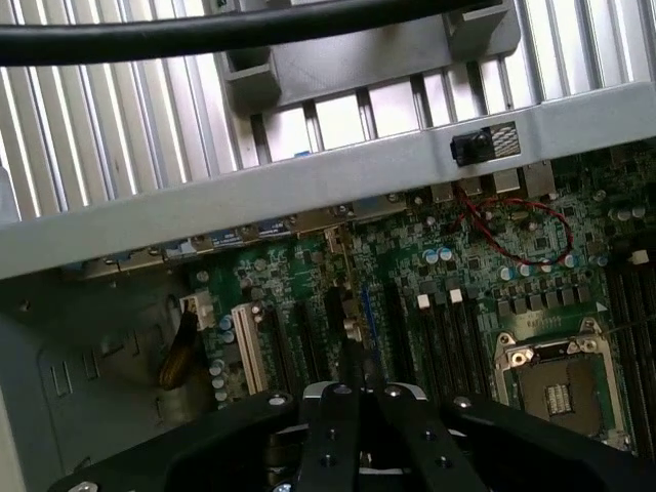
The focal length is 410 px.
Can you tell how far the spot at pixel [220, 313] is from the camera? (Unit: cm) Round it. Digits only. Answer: 28
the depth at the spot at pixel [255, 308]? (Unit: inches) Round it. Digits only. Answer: 11
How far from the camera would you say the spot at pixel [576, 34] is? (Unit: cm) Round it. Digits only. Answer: 28
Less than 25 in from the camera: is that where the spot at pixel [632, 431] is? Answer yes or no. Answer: Yes.
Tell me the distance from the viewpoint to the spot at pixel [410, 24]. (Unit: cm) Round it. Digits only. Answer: 28
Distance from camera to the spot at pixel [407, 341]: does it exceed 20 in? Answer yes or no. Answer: No.
